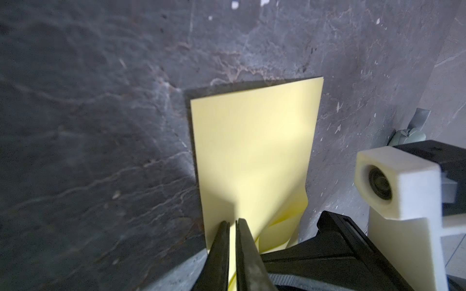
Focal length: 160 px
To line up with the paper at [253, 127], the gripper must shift right.
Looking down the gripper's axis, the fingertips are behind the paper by 1.7 cm.
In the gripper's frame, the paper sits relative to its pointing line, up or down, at 5.4 cm up.
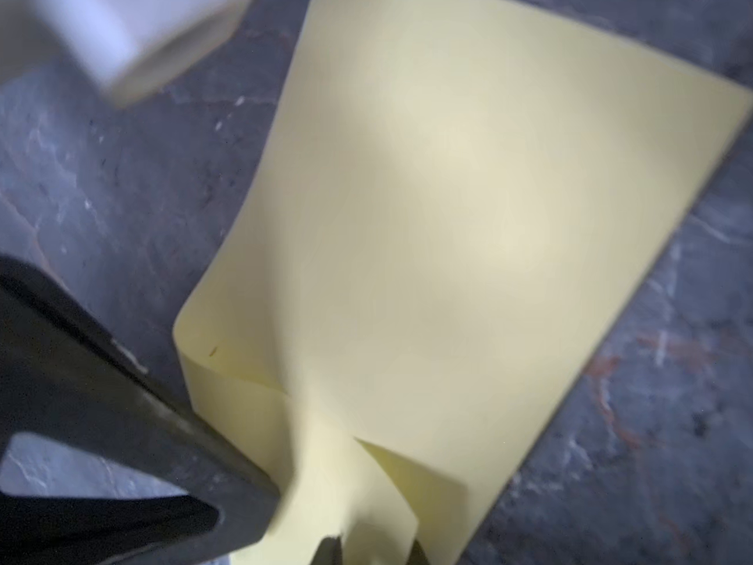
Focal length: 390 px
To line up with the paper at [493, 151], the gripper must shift right.
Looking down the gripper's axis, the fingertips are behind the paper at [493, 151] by 3.7 cm.
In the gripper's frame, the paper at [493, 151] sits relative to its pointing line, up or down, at 8.2 cm up.
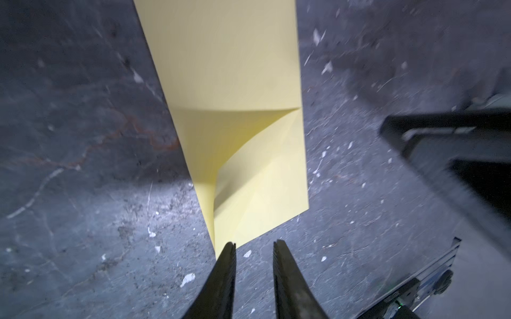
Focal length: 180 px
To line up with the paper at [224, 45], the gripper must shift left.
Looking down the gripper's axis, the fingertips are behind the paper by 6.6 cm.
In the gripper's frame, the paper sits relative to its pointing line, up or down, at 9.3 cm up.
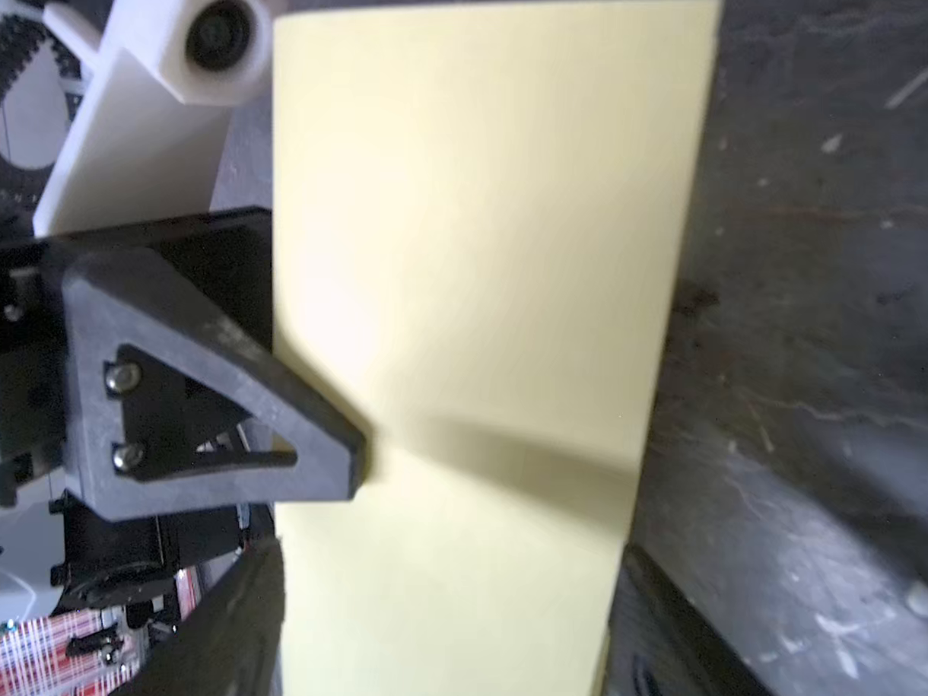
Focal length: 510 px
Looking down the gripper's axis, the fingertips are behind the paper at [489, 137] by 2.3 cm.
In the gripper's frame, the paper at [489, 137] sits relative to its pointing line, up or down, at 6.8 cm up.
